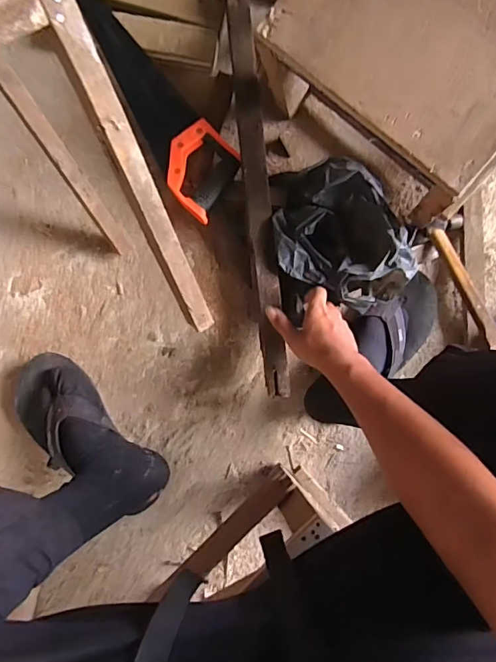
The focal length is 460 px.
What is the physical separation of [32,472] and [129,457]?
7.20 inches

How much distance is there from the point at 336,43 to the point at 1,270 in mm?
582

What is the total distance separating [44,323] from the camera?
0.734 m

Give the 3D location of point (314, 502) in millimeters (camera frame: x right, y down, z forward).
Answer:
(101, 258, 694)

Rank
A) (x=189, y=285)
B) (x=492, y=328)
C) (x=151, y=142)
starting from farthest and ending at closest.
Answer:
1. (x=151, y=142)
2. (x=492, y=328)
3. (x=189, y=285)

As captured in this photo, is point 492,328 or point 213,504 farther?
point 213,504

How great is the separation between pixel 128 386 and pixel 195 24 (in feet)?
1.949

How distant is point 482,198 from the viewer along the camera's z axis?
0.762 metres

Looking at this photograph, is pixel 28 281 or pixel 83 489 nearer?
pixel 83 489

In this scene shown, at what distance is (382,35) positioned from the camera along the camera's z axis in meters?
0.547

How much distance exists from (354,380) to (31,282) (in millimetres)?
530

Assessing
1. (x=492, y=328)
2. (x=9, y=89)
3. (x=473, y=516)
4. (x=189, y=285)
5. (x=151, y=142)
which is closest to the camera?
(x=473, y=516)

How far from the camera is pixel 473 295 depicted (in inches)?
26.59

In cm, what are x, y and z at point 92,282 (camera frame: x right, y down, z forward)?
(-24.3, -7.7, 74.3)

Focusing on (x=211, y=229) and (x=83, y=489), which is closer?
(x=83, y=489)

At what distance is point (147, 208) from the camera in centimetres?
43.8

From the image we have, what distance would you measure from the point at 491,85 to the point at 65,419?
0.679 m

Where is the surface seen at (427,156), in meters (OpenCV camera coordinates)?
(0.213, -0.207, 0.537)

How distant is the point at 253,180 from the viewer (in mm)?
702

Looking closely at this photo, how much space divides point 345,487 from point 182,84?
2.294 feet

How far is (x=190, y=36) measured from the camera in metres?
0.758

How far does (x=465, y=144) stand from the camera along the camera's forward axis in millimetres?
530

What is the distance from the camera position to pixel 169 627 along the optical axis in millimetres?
375
